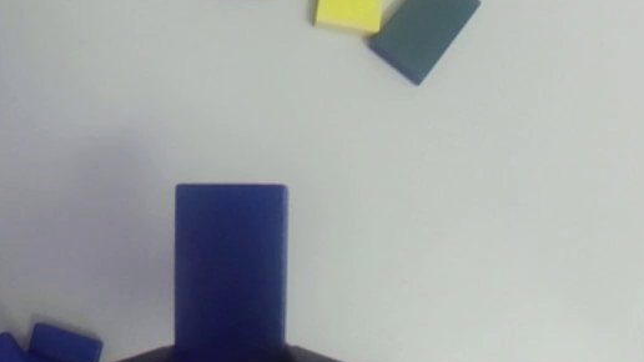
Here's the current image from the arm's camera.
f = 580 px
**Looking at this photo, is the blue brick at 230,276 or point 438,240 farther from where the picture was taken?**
point 438,240

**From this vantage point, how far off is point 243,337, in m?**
0.118

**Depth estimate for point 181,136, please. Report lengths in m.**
0.172

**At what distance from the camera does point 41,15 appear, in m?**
0.174

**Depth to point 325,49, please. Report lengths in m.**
0.184

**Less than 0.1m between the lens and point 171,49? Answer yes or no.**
no

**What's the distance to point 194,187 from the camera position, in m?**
0.120

